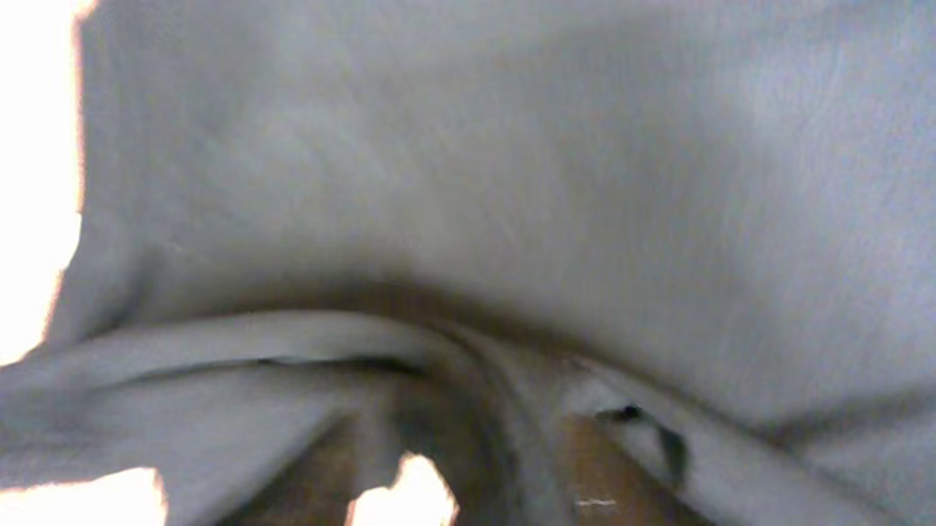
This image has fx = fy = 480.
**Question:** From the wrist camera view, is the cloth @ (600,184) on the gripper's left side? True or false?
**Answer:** False.

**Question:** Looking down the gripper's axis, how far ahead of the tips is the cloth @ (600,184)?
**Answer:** 10.4 centimeters.

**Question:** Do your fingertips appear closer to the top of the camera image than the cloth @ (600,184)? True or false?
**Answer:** False.

